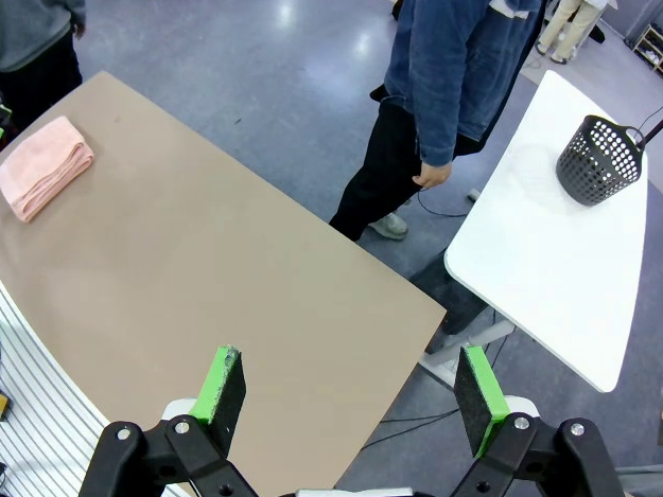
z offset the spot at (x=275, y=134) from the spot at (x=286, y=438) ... 1.444 m
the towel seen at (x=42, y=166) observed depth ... 0.765 m
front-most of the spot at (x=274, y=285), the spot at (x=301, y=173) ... the spot at (x=274, y=285)
